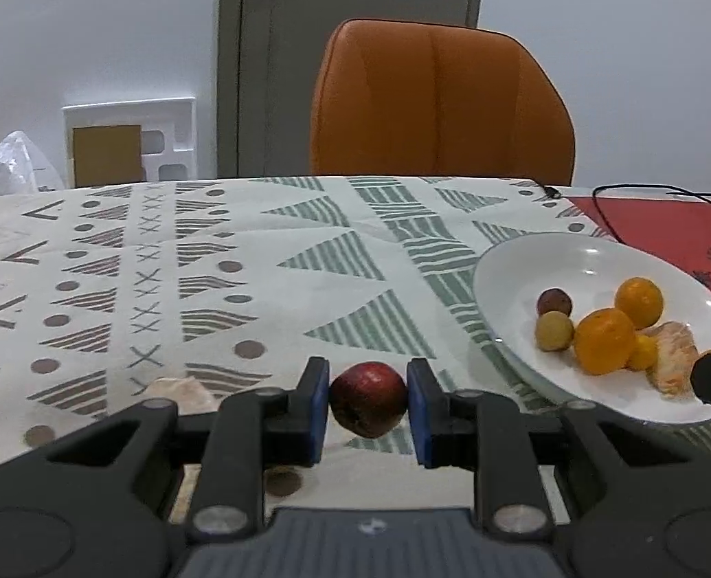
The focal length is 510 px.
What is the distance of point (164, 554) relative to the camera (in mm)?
54

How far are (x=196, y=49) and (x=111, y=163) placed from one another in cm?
46.1

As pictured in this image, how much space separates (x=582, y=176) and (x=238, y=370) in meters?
1.17

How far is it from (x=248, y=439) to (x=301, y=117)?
1.67m

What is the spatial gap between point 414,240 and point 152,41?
1.39 meters

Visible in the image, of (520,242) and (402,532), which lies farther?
(520,242)

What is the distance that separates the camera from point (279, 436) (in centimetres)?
9.8

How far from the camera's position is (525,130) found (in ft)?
2.64

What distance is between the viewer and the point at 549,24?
3.974 ft

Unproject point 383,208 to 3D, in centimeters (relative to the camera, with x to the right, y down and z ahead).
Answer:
(2.6, -7.4, 46.9)

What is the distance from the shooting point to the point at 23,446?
0.22 metres

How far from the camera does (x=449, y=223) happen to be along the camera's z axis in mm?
452

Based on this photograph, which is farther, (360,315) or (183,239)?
(183,239)

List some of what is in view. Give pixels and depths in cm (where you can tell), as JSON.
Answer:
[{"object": "black cable", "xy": [651, 186]}, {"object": "orange chair", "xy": [439, 103], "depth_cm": 79.1}, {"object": "dark red fruit", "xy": [368, 398], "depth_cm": 12.8}, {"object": "white plate", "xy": [521, 264], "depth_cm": 35.7}]

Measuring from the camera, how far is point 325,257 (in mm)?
390

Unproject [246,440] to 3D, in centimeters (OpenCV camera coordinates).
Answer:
(-1.9, 2.6, 8.4)

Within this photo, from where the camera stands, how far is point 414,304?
35.1 cm
